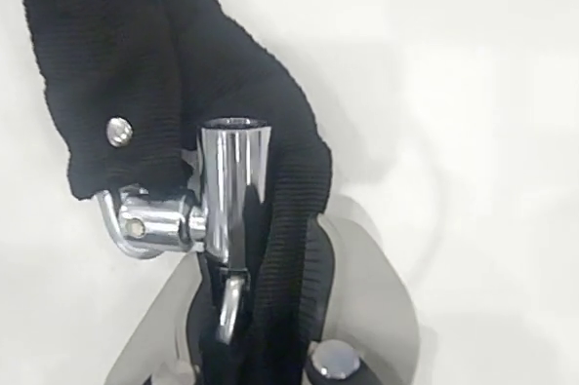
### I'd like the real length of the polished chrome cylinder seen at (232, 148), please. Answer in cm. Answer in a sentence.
Measured along its longest side, the polished chrome cylinder seen at (232, 148) is about 3.5 centimetres.

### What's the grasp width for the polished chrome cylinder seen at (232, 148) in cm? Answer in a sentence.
The real-world width of the polished chrome cylinder seen at (232, 148) is close to 1.5 centimetres.

